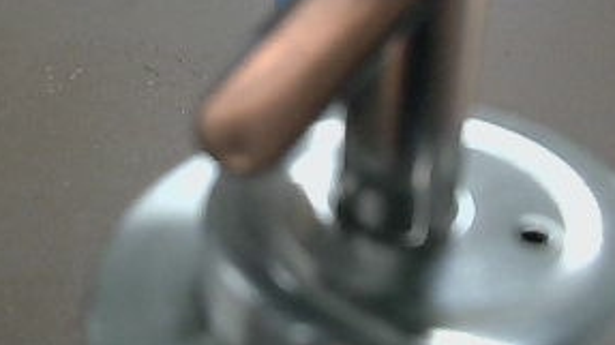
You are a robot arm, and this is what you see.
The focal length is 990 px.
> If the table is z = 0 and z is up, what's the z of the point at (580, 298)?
It's 0.135 m up.
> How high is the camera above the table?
It's 0.234 m up.
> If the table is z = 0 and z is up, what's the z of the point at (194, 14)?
It's 0.000 m up.
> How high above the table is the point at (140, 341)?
It's 0.115 m up.
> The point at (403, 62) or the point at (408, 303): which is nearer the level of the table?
The point at (408, 303) is lower.
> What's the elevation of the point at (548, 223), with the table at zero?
It's 0.135 m up.
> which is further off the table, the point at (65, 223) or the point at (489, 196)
The point at (489, 196) is higher.
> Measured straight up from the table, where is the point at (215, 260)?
Its height is 0.127 m.
